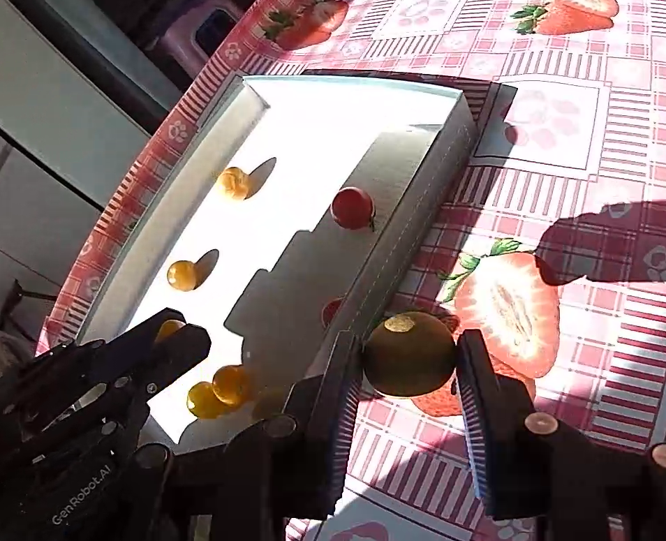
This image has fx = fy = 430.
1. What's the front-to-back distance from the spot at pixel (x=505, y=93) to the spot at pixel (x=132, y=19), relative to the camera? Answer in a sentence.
In this image, the spot at pixel (x=132, y=19) is behind the spot at pixel (x=505, y=93) by roughly 42.3 in.
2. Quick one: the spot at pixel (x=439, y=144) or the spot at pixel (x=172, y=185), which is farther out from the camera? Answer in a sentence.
Measured from the camera, the farther of the spot at pixel (x=172, y=185) and the spot at pixel (x=439, y=144) is the spot at pixel (x=172, y=185).
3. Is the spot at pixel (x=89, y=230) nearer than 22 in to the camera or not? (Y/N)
N.
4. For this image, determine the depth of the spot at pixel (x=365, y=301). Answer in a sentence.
The spot at pixel (x=365, y=301) lies at roughly 7.6 in from the camera.
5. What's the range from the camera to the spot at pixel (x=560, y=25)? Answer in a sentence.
Measured from the camera, the spot at pixel (x=560, y=25) is 8.8 in away.
